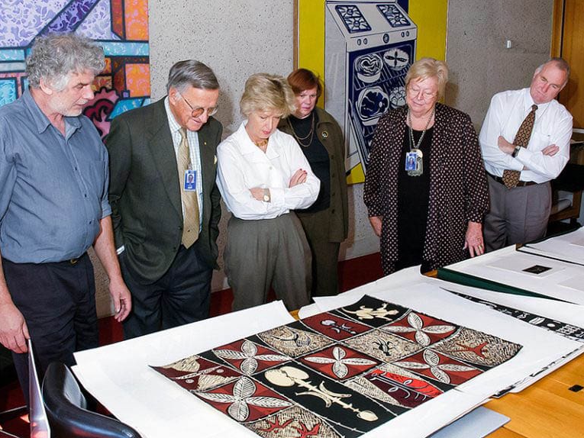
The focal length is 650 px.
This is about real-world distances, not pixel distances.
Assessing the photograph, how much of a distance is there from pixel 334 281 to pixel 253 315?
1910mm

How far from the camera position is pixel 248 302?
2664 mm

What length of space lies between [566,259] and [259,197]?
1.18 meters

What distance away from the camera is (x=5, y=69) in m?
3.25

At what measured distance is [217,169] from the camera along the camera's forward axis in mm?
2631

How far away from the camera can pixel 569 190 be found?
4947 millimetres

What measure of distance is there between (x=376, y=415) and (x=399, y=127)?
1.90 metres

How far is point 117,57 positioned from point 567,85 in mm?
4921

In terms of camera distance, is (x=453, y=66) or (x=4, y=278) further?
(x=453, y=66)

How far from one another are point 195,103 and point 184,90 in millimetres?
63

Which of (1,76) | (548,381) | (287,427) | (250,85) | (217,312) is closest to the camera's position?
(287,427)

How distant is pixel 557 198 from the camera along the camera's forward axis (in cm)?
550

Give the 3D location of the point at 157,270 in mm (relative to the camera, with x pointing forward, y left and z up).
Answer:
(2464, 513, -197)

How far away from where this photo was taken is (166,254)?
97.3 inches

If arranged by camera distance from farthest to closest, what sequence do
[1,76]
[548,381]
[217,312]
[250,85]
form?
[217,312], [1,76], [250,85], [548,381]

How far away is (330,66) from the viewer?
186 inches

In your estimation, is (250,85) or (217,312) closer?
(250,85)

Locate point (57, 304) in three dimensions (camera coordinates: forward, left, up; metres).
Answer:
(2.09, 0.76, -0.28)

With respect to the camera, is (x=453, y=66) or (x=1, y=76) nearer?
(x=1, y=76)

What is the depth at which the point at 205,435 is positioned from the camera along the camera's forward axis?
119 cm

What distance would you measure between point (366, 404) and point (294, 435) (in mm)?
183

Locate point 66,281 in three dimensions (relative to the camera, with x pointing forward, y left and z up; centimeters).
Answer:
(211, 74, -20)

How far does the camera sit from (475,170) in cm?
296
